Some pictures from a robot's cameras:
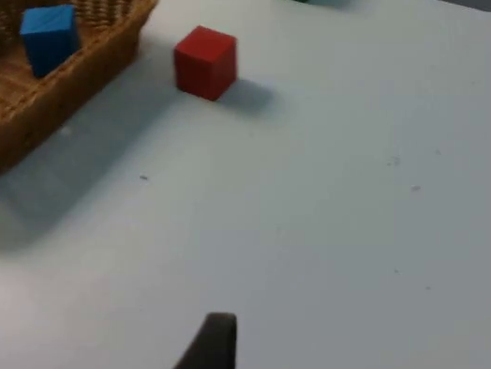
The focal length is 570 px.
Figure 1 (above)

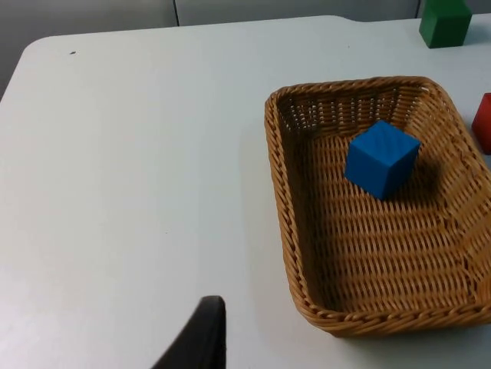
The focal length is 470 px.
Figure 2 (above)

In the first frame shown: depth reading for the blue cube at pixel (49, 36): 59.6 centimetres.
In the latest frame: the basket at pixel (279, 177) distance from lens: 45.2 centimetres.
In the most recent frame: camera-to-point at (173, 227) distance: 49.9 centimetres.
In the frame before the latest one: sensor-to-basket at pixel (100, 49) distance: 57.2 centimetres.
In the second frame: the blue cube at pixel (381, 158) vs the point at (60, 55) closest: The blue cube at pixel (381, 158).
